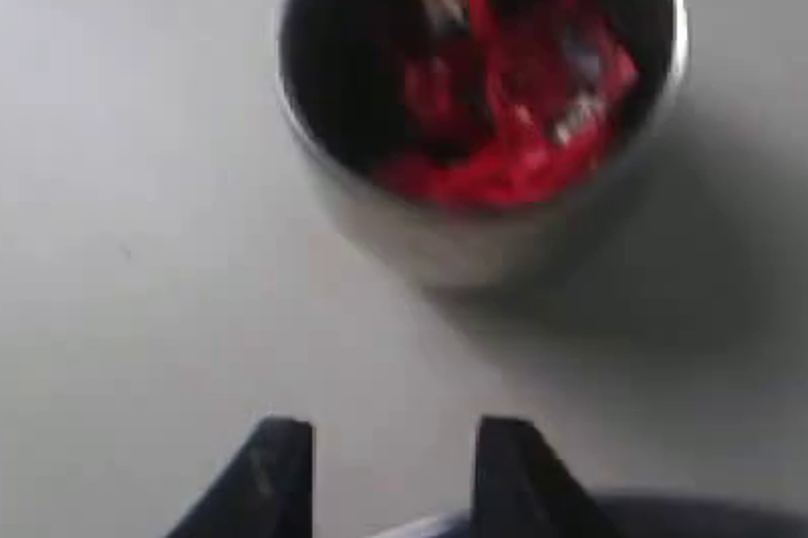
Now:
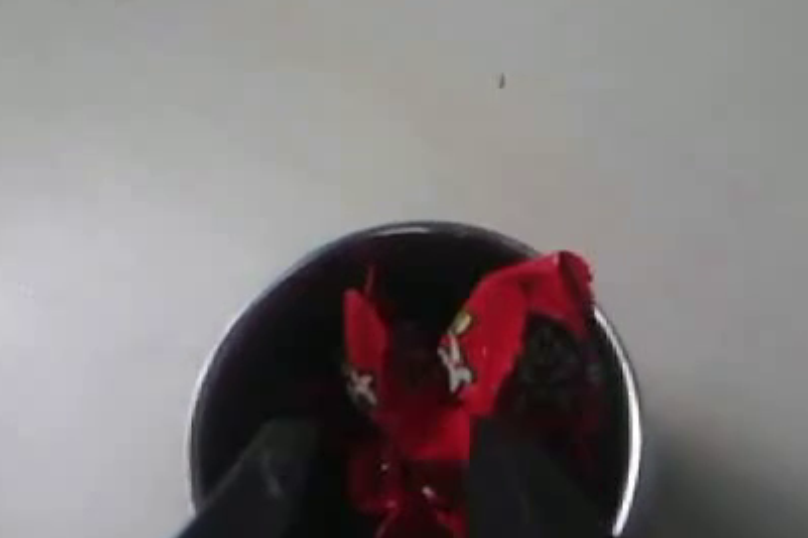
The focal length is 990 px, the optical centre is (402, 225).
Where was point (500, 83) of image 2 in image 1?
out of view
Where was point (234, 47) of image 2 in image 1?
out of view
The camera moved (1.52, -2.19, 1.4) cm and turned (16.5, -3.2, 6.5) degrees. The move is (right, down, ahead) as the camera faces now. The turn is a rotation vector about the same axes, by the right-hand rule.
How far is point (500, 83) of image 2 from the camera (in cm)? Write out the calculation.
Match in image 1: out of view, so can't triangulate
Depth by eye ≈ 25.8 cm
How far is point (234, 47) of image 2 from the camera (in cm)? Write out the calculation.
Match in image 1: out of view, so can't triangulate
Depth by eye ≈ 28.1 cm
